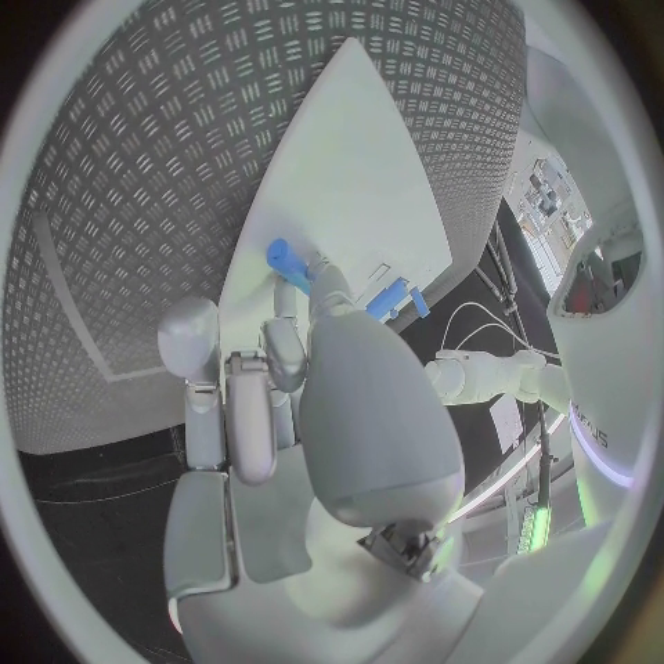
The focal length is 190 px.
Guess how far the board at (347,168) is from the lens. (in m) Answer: 0.080
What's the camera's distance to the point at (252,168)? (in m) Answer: 0.065
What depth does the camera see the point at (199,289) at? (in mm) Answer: 99
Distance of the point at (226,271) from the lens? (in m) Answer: 0.101
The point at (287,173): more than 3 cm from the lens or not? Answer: yes
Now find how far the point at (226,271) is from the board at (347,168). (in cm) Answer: 8.3
